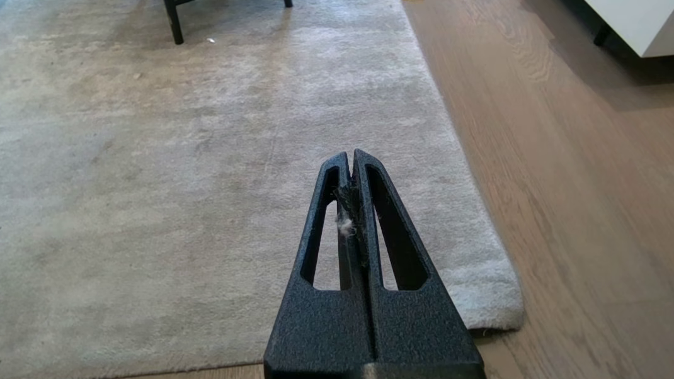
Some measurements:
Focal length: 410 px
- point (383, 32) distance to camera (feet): 4
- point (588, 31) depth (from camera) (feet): 4
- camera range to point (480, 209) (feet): 3
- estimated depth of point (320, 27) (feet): 4
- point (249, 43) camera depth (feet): 4
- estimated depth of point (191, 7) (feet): 4
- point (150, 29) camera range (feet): 4
